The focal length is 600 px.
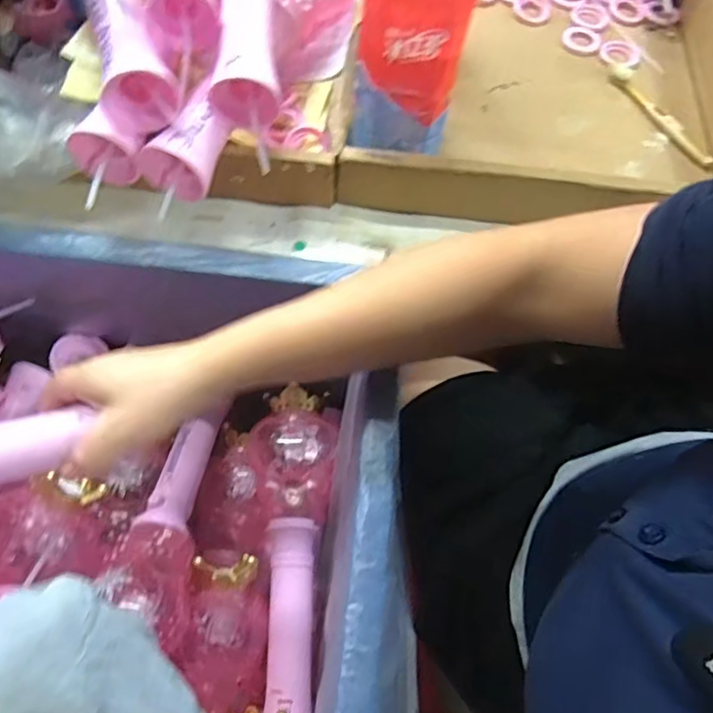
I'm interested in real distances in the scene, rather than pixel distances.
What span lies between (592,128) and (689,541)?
418mm

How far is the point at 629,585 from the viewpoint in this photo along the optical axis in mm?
276

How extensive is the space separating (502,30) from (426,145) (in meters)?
0.241

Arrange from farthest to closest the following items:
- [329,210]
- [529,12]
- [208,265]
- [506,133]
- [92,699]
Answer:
[529,12] → [506,133] → [329,210] → [208,265] → [92,699]

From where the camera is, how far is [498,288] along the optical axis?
1.128 feet

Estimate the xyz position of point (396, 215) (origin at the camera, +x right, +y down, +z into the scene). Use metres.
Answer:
(0.034, -0.119, 0.506)

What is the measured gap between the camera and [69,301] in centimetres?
50.3

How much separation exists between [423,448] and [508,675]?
0.195m

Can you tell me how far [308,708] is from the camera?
1.562ft

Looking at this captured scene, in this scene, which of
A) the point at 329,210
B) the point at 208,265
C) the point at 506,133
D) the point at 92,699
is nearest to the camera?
the point at 92,699

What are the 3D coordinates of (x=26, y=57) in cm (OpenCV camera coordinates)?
(-28.9, -26.2, 51.5)

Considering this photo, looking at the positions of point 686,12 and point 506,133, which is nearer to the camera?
point 506,133

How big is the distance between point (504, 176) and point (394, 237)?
0.098 meters

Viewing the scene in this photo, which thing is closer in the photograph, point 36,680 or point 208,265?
point 36,680

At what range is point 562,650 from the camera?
0.972 ft

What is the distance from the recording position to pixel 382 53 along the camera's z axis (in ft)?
1.350

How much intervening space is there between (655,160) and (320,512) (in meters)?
0.440

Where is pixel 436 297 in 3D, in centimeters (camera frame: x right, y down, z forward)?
(4.7, -3.5, 35.2)

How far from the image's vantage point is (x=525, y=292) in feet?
1.117

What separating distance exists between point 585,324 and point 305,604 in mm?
338

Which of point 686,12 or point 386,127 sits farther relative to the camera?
point 686,12

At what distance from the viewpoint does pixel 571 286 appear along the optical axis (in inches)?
13.08

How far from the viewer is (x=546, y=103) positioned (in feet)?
1.874
